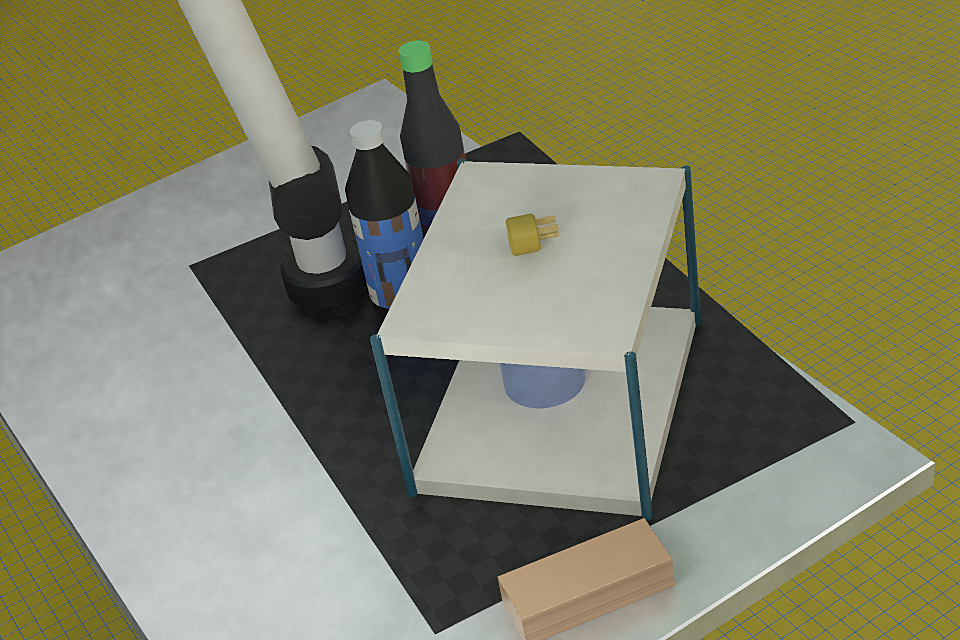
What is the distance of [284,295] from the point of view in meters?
1.560

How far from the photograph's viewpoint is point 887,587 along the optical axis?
2030mm

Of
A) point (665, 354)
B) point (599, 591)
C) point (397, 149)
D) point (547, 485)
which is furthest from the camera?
point (397, 149)

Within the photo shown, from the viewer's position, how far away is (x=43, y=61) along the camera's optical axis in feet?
11.745

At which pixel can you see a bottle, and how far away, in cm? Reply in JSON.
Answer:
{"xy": [427, 133], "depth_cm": 147.4}

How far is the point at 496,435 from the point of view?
132.8 centimetres

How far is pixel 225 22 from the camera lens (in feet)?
4.409

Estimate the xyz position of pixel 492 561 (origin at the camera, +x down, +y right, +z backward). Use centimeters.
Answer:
(19.6, 1.0, -123.8)

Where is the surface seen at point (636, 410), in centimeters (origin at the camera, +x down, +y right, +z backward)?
(6.9, 12.0, -117.3)

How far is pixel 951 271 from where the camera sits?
2517 mm

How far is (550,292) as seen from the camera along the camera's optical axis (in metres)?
1.217

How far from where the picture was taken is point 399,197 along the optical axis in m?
1.419

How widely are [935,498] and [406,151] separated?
1.043 metres

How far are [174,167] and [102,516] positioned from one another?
1866mm

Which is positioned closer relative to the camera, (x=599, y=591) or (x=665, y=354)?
(x=599, y=591)

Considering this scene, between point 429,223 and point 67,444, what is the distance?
412mm

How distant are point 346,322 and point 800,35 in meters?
1.941

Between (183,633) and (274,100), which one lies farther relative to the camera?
(274,100)
